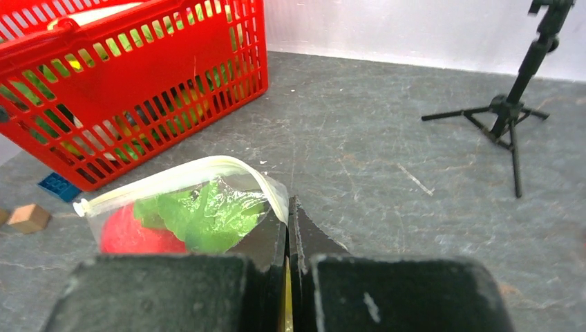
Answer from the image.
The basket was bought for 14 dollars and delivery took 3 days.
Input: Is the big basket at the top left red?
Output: Yes, it's red
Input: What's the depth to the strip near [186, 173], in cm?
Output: 18.5 cm
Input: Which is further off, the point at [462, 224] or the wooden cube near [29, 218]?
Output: the wooden cube near [29, 218]
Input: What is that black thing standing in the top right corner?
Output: A small tripod stand
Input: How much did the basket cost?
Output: 14 dollars
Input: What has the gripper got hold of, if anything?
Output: The pale edge of a see-through bag
